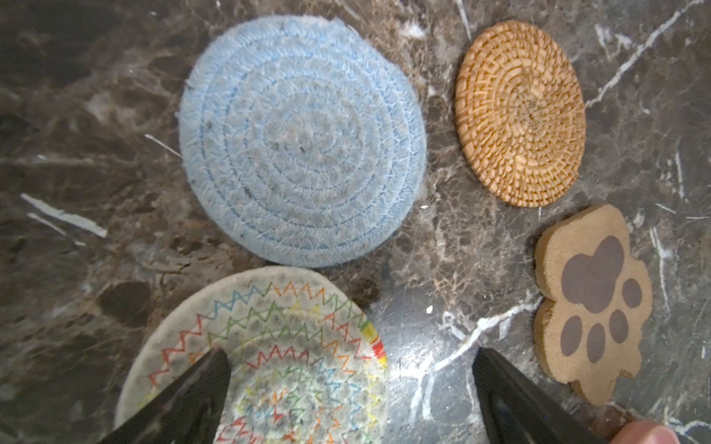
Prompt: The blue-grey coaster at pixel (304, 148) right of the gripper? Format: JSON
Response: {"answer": false}

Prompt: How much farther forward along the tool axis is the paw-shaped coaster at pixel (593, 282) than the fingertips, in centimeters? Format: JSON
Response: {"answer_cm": 7.0}

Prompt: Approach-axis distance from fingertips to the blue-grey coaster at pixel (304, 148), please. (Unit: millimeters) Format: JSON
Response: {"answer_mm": 48}

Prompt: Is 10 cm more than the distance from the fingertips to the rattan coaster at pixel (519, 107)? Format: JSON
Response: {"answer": false}

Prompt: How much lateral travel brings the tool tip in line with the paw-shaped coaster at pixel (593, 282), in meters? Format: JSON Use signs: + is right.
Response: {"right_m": 0.163}

